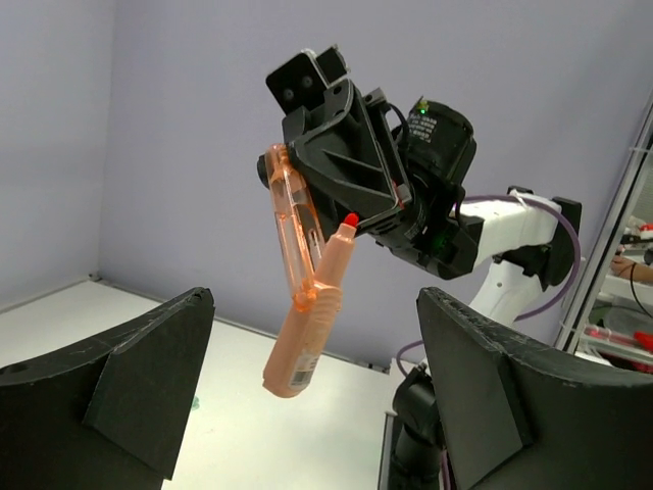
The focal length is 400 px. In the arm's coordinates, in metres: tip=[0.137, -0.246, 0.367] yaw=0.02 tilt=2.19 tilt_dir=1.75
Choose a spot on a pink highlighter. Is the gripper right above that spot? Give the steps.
Pink highlighter: pixel (316, 265)
Spot straight below the gripper: (311, 307)
Gap right in the picture ≈ -0.001 m
Gap up in the picture ≈ 0.017 m
Picture right, in the arm's axes = (cos(yaw), sin(yaw)) = (cos(0.02), sin(0.02)) = (1.000, 0.020)
Picture up, in the arm's axes = (-sin(yaw), cos(yaw)) = (-0.020, 1.000)
Move = gap right × picture right + gap up × picture up = -0.001 × (1.000, 0.020) + 0.017 × (-0.020, 1.000) = (-0.001, 0.017) m
Goal = tip + move = (0.137, -0.246) + (-0.001, 0.017) = (0.136, -0.229) m
Length of the move = √((-0.001)² + 0.017²) = 0.017 m
Lined up (within 0.02 m)? 0.017 < 0.02, so yes
